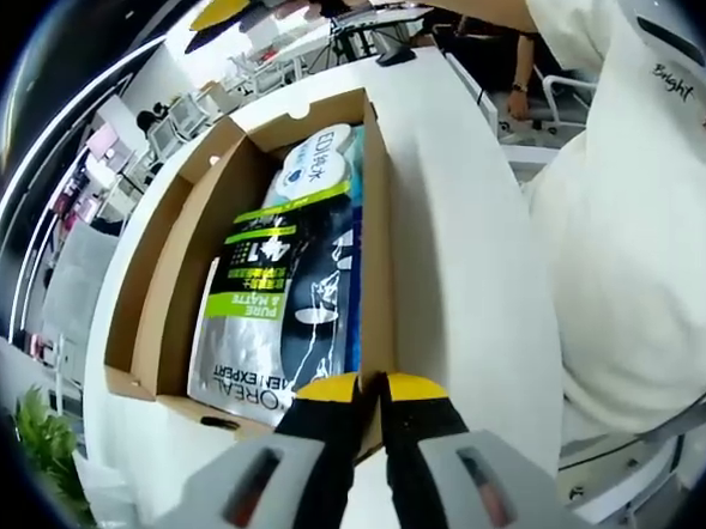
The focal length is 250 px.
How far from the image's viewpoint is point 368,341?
4.28 inches

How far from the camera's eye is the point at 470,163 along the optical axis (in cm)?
23.8

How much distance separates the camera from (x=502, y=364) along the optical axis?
0.473 feet

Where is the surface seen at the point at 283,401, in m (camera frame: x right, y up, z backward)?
(-0.040, -0.077, -0.124)

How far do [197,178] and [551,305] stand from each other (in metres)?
0.46

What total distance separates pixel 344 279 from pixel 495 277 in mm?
120

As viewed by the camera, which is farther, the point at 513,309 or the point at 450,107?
the point at 450,107

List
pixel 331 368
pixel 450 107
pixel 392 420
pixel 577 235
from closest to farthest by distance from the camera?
pixel 392 420 < pixel 331 368 < pixel 577 235 < pixel 450 107

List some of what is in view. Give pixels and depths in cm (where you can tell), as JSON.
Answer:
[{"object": "open shoe box", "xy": [375, 231]}, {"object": "white pouch", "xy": [308, 171], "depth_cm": 20.5}, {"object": "dark pouch", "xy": [321, 303], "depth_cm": 14.3}, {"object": "white shirt", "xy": [635, 213]}, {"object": "white worktop", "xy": [462, 249], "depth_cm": 19.7}]

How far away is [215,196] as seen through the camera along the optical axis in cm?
21.1

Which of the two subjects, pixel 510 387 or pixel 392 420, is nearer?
pixel 392 420

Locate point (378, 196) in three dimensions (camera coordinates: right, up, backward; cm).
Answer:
(1.8, 4.9, -17.7)

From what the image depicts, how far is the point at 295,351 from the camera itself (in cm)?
13.4

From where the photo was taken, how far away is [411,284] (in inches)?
7.85

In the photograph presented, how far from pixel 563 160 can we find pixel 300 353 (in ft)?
1.03

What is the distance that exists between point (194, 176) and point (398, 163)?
0.983 ft

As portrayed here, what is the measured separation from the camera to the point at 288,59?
155.1 centimetres

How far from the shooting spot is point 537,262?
16.6 centimetres
